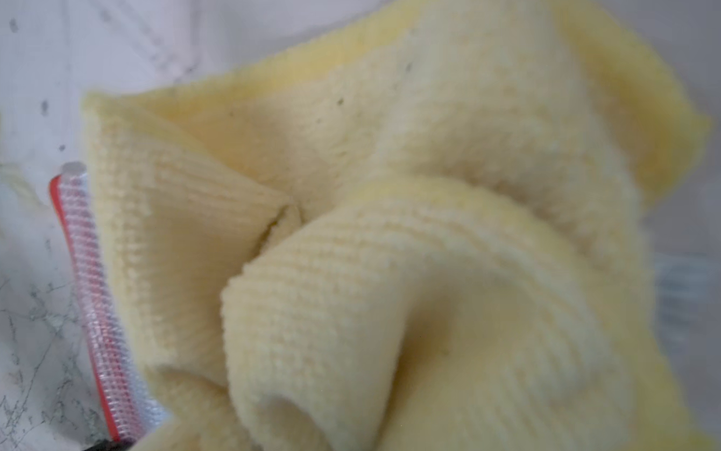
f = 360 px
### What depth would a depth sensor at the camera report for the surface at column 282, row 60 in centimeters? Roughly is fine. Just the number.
7

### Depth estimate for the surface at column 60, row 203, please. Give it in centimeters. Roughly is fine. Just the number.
12

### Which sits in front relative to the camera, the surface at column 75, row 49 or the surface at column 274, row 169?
surface at column 274, row 169

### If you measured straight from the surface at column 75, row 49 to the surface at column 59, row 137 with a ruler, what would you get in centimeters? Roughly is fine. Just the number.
3

